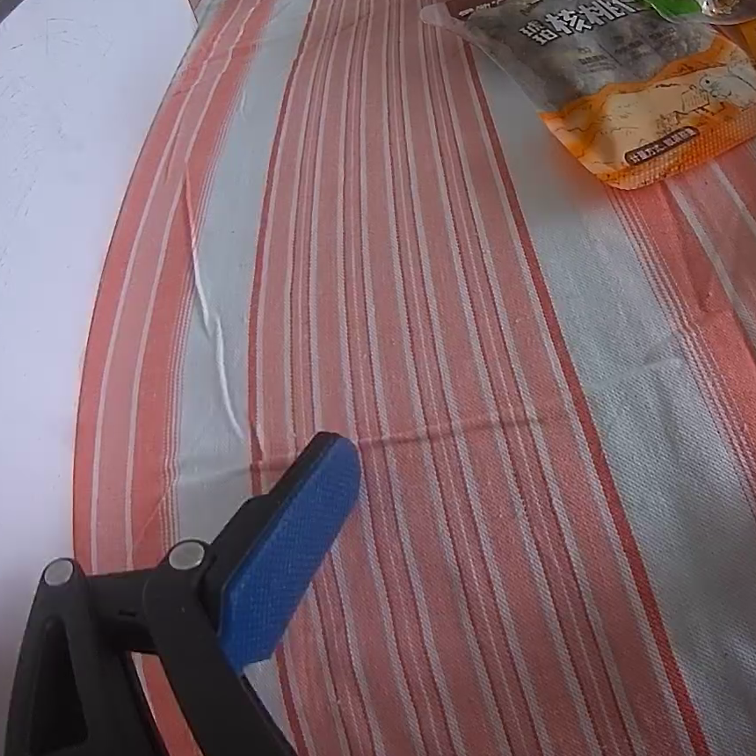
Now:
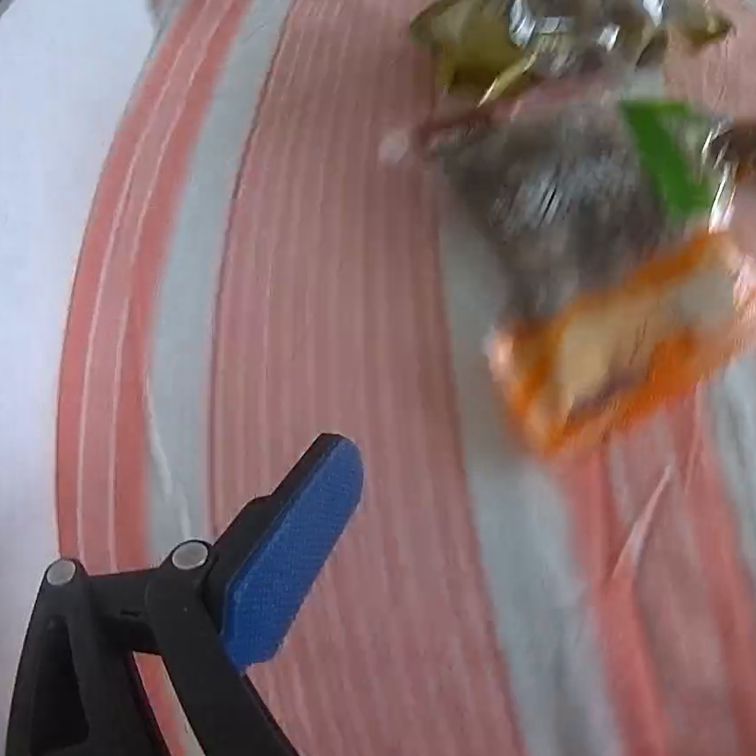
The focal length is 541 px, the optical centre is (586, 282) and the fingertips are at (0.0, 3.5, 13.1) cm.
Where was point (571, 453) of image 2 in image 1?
[635, 185]
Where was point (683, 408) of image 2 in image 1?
[738, 161]
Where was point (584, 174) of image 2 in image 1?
[601, 9]
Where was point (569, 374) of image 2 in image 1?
[619, 129]
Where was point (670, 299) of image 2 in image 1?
[701, 82]
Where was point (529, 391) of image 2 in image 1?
[584, 142]
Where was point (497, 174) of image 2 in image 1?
[524, 14]
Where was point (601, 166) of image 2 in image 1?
[615, 5]
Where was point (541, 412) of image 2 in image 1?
[598, 155]
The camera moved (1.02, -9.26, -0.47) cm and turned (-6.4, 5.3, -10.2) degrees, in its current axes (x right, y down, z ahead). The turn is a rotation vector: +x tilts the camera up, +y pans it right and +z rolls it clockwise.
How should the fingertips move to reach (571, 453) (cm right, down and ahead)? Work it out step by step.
In image 1: (635, 185)
Lens distortion: small
Corrected for the turn = (635, 185) rotated by (6.4, -5.3, 10.2) degrees = (608, 128)
Disparity in y = 128 - 453 = -325 px
Pixels from centre = 128 - 282 = -154 px
Depth = (focal length * move down - pixels from centre * move ahead) / disparity = (541 * (-9.26) - (-154) * (-0.47)) / (-325) = (-5009.66 - 72.38) / (-325) = -5082.04 / (-325) = 15.6 cm
Right of the camera: about -0.5 cm
Down from the camera: about 5.1 cm
From the fingertips = (right, down, depth) - fingertips = (-0.5, 5.1, 15.6) - (0.0, 3.5, 13.1) = (-0.5, 1.6, 2.5) cm
Would closing now pinch that exact spot? no
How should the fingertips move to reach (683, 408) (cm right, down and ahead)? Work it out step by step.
In image 1: (738, 161)
Lens distortion: small
Corrected for the turn = (738, 161) rotated by (6.4, -5.3, 10.2) degrees = (713, 125)
Disparity in y = 125 - 408 = -283 px
Pixels from centre = 125 - 282 = -157 px
Depth = (focal length * move down - pixels from centre * move ahead) / disparity = (541 * (-9.26) - (-157) * (-0.47)) / (-283) = (-5009.66 - 73.79) / (-283) = -5083.45 / (-283) = 18.0 cm
Right of the camera = (x - centre x) * depth / focal length = (683 - 586) * 18.0 / 541 = 3.2 cm
Down from the camera = (y - centre y) * depth / focal length = (408 - 282) * 18.0 / 541 = 4.2 cm
From the fingertips = (right, down, depth) - fingertips = (3.2, 4.2, 18.0) - (0.0, 3.5, 13.1) = (3.2, 0.7, 4.9) cm
Would closing now pinch that exact spot? no
